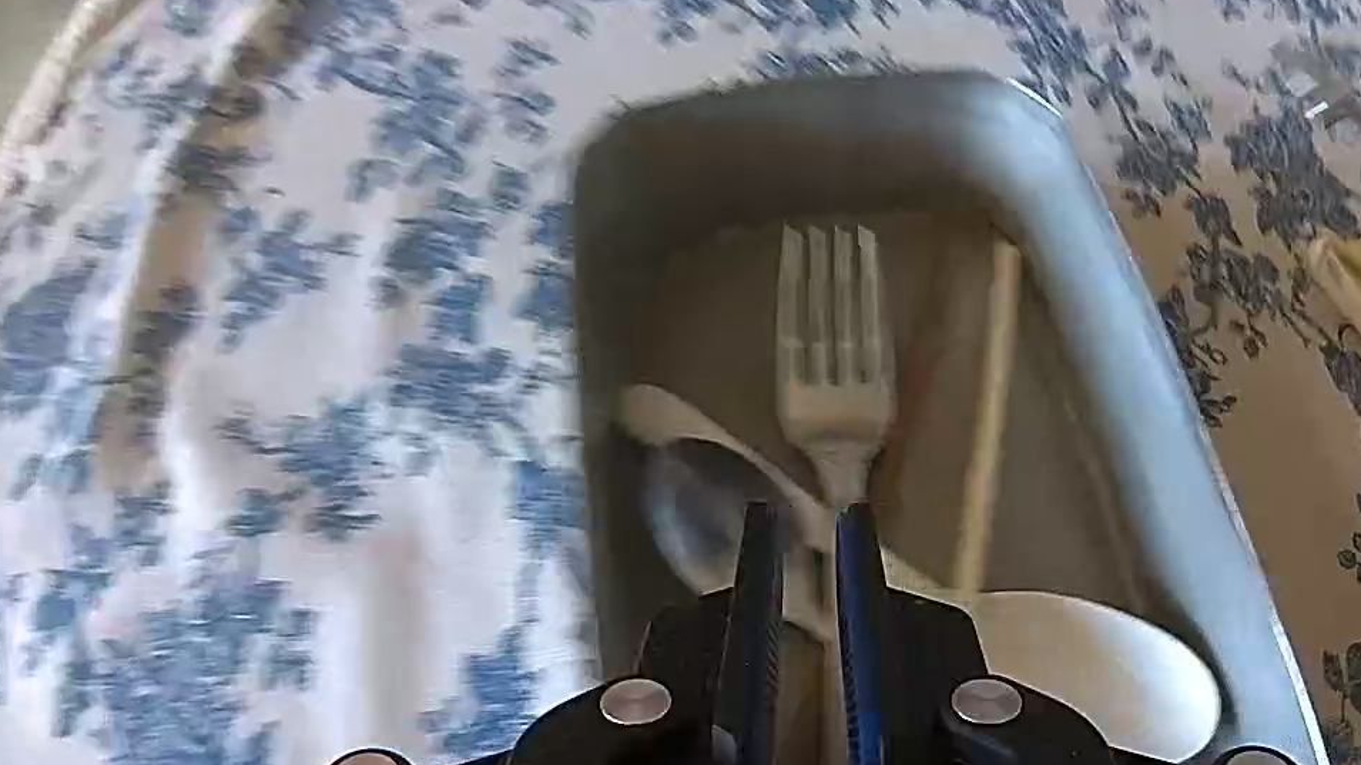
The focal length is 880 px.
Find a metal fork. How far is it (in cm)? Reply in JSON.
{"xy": [831, 338], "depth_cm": 22.0}
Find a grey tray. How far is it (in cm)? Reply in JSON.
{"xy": [1116, 505], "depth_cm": 20.8}
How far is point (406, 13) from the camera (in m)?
0.326
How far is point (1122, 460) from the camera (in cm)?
20.7
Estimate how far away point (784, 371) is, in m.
0.217
